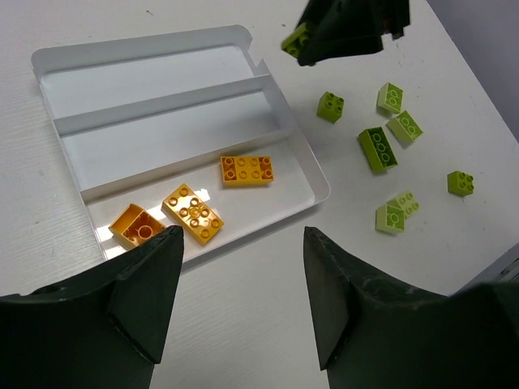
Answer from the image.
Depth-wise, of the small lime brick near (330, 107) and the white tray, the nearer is the white tray.
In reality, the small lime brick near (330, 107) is 36 millimetres wide.
